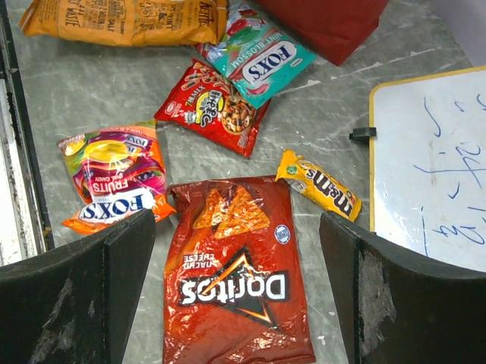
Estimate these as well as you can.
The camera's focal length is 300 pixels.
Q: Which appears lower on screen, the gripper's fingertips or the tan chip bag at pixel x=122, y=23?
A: The gripper's fingertips
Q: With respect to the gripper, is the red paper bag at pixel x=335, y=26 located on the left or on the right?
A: right
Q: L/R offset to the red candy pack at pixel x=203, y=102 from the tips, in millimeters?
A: 61 to the left
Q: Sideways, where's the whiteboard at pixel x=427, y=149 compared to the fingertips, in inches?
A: 9.2 to the right
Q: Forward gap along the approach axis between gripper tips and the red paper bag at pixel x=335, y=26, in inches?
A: 13.8
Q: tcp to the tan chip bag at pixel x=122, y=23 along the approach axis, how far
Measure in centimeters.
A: 37.1
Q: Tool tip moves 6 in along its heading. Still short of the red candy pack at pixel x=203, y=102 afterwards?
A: Yes
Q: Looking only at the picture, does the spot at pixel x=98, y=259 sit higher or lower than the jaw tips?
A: Lower
